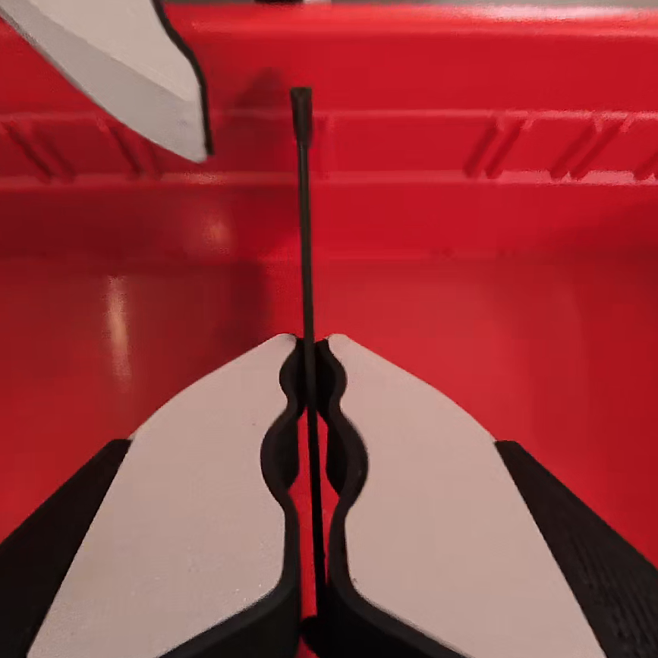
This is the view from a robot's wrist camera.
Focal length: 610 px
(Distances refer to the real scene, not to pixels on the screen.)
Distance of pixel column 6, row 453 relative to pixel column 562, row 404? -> ~0.190 metres
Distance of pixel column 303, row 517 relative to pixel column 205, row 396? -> ~0.111 metres
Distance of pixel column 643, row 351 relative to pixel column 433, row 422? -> ~0.150 metres
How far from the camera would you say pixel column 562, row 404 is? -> ~0.212 metres
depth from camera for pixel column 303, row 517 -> ~0.201 metres
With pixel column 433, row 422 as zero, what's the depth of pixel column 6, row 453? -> ~0.101 metres
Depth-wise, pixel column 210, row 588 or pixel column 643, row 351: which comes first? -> pixel column 210, row 588
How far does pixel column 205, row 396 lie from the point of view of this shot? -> ~0.104 metres
